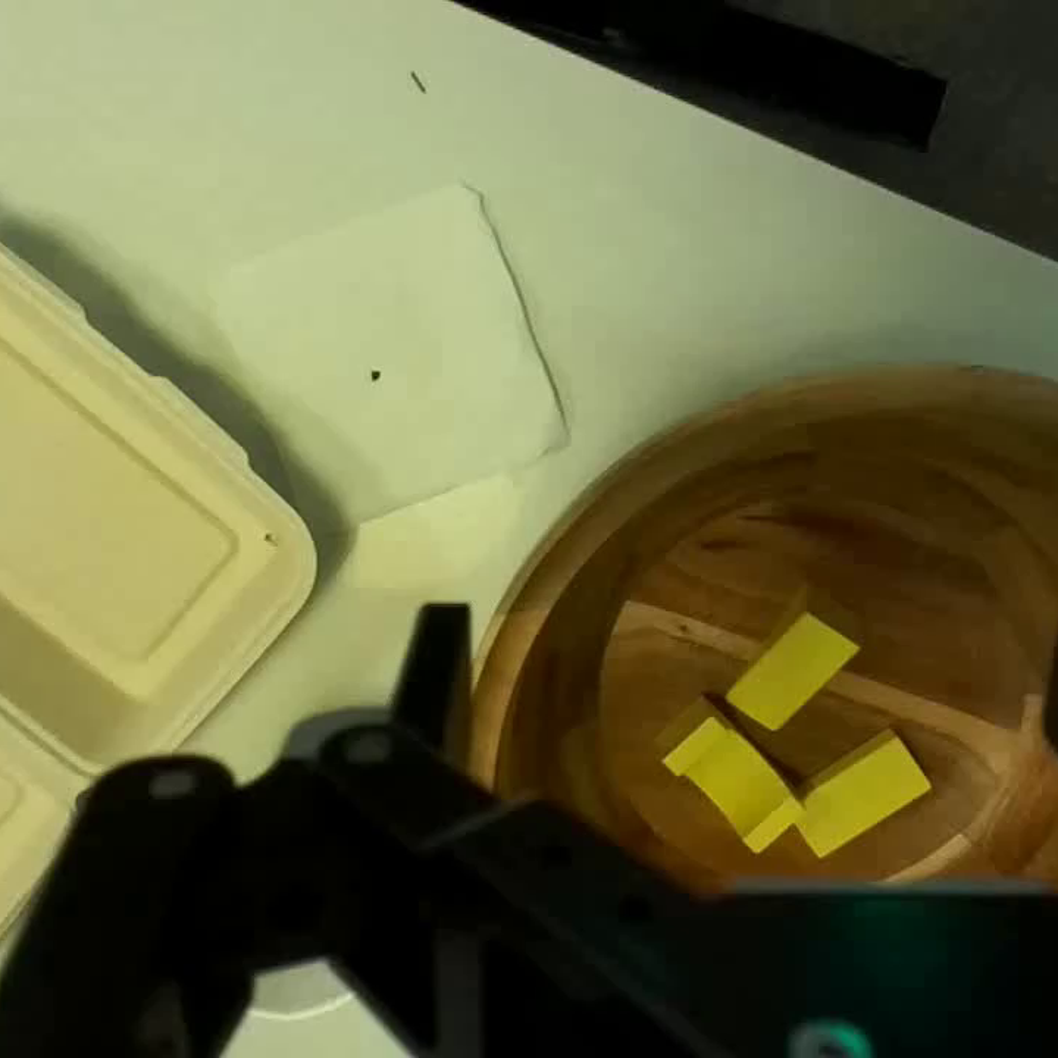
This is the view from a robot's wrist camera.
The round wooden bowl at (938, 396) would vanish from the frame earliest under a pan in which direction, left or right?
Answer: left
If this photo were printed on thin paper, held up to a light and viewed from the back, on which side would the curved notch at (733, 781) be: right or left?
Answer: left
